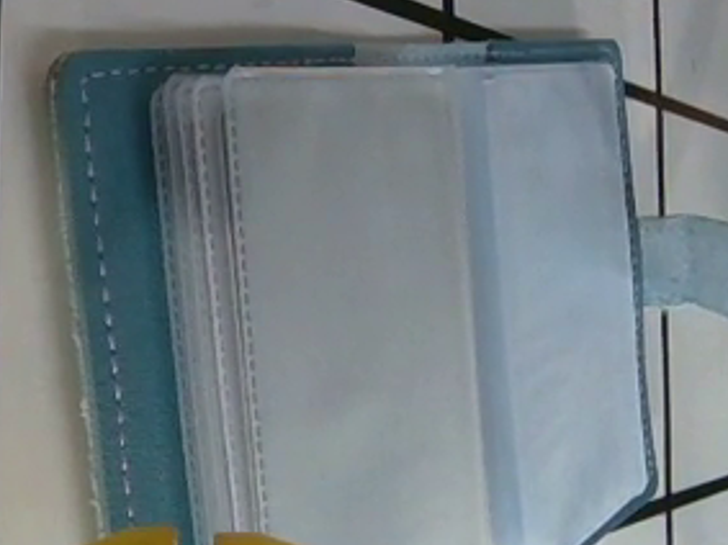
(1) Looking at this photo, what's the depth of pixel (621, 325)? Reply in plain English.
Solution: Looks like 22.9 cm.
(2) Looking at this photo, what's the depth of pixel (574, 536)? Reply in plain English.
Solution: Looks like 20.8 cm.
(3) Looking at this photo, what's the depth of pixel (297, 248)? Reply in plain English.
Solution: Looks like 13.6 cm.
